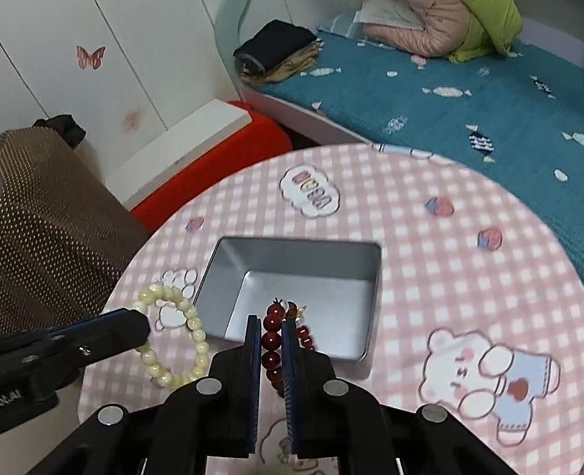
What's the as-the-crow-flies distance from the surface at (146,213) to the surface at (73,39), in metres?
About 0.774 metres.
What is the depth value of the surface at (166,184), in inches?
About 42.9 inches.
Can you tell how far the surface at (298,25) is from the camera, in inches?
About 52.8 inches.
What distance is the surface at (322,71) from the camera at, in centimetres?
About 114.1 centimetres.
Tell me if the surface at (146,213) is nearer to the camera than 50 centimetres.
No.
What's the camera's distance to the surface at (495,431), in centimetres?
About 17.9 centimetres.
